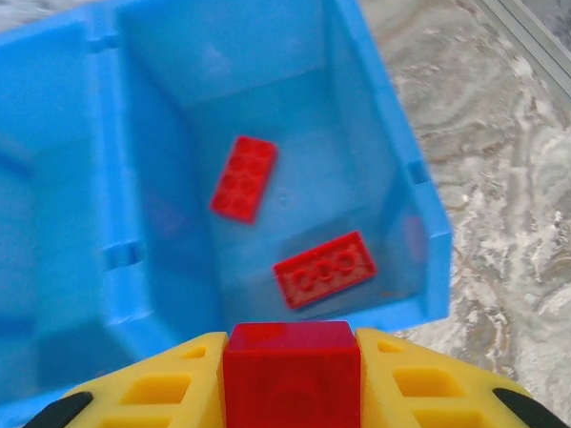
Depth estimate for the small red brick at pixel (291, 377), please. Give it in centimeters.
7.7
So how far away from us is the surface at (527, 164) in this picture in centimeters?
27.7
the surface at (479, 122) vs the surface at (308, 417), which is further away
surface at (479, 122)
distance camera the surface at (30, 378)
Give it in centimeters.
27.5
